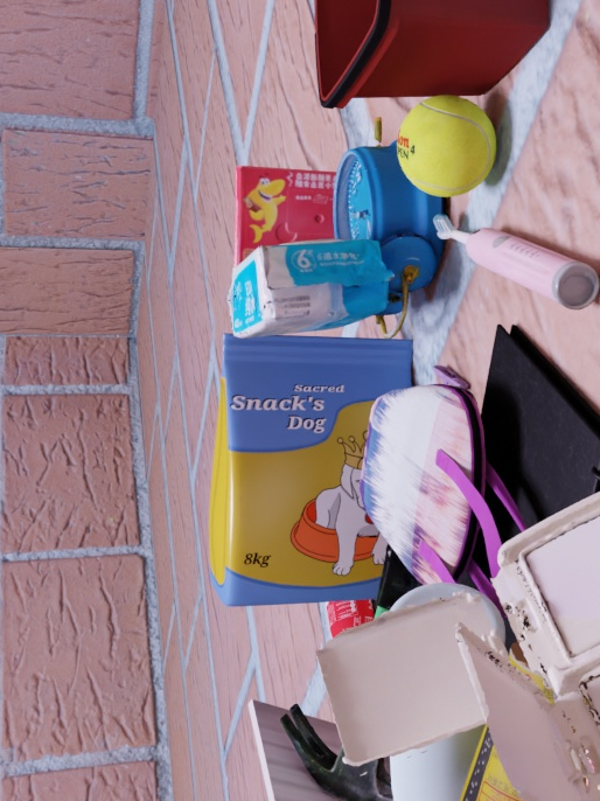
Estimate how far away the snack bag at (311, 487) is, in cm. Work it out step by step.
Edges: (306, 335), (306, 603)
True span: about 21.3 cm
Span in the image = 603 - 335 = 268 px
Focal length: about 1070 px
Depth = focal length * true span / span in the image = 1070 * 21.3 / 268 = 85.0 cm
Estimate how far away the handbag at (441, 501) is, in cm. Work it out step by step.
Edges: (405, 388), (493, 601)
True span: about 14.2 cm
Span in the image = sqrt((493 - 405)^2 + (601 - 388)^2) = 230 px
Depth = focal length * true span / span in the image = 1070 * 14.2 / 230 = 66.1 cm
